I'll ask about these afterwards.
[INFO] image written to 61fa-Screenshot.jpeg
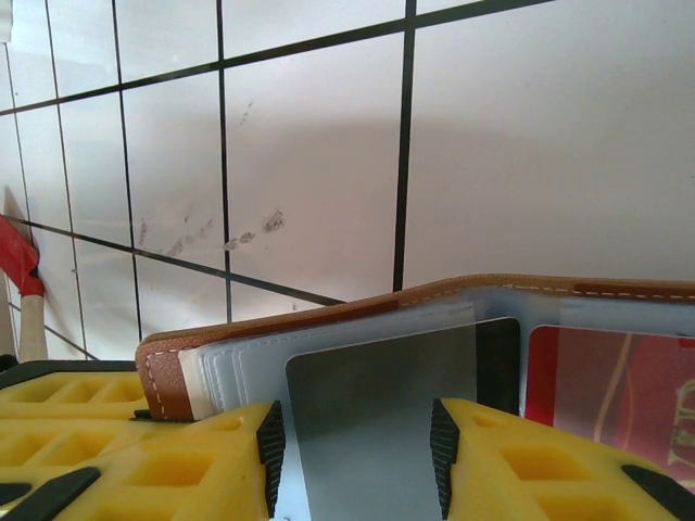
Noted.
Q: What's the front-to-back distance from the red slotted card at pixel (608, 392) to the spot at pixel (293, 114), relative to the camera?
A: 7.1 centimetres
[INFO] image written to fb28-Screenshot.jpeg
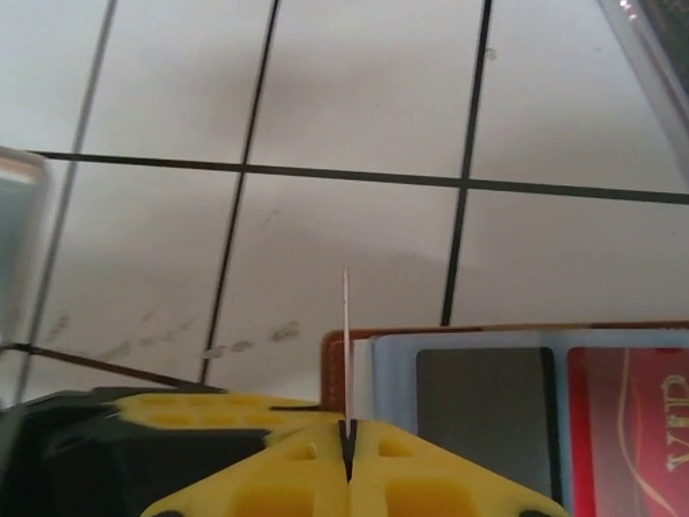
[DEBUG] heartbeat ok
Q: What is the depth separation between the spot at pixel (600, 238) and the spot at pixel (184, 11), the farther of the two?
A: 7.6 centimetres
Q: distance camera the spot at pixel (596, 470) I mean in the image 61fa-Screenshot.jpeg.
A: 6.2 centimetres
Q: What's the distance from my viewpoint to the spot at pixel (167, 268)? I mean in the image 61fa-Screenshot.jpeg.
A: 25.5 centimetres
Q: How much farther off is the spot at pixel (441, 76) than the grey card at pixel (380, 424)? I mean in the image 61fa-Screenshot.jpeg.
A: 3.5 centimetres
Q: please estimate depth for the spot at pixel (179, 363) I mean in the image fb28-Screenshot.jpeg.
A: 24.0 centimetres
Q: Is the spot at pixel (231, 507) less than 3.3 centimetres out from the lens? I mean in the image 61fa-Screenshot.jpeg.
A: no
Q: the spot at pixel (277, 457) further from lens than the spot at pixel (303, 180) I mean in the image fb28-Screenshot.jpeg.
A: no
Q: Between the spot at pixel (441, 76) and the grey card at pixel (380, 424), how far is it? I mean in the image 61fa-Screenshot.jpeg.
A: 10.4 centimetres
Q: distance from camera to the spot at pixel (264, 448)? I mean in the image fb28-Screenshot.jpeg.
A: 12.5 centimetres
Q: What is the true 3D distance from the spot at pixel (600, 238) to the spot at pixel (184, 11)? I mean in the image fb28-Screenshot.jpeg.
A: 22.6 centimetres
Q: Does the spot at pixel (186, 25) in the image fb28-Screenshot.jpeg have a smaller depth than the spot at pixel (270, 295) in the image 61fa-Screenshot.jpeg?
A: no
